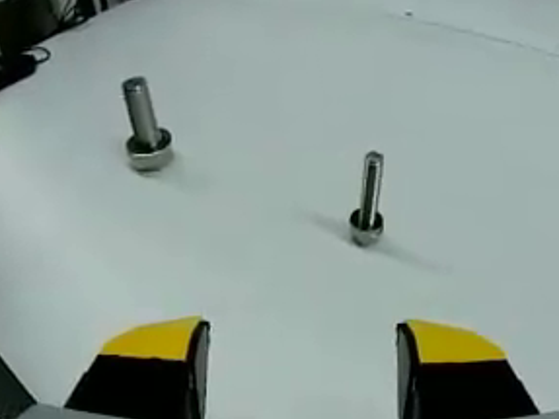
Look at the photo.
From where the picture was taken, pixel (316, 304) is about 216 mm away.
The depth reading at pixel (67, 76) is 444 mm.
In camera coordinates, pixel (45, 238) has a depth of 257 mm.
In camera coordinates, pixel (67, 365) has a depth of 191 mm.
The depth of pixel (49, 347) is 198 mm.
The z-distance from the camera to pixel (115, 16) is 598 mm.
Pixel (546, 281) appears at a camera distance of 206 mm.
